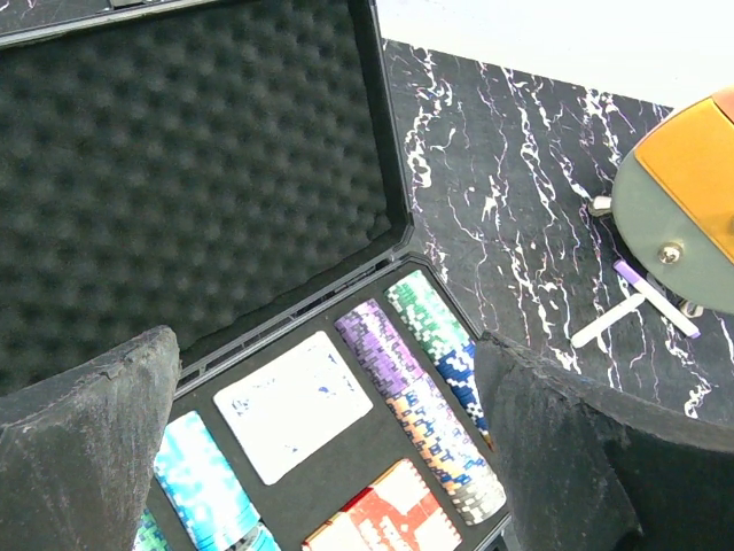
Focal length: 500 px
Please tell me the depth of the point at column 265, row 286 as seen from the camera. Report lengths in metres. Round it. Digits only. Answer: 0.36
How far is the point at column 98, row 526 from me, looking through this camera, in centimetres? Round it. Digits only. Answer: 9
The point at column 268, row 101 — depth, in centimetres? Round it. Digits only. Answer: 33
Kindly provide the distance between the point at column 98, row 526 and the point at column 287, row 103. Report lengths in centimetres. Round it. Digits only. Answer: 30
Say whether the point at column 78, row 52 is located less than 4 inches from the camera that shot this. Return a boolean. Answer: False
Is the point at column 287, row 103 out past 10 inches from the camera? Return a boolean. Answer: True
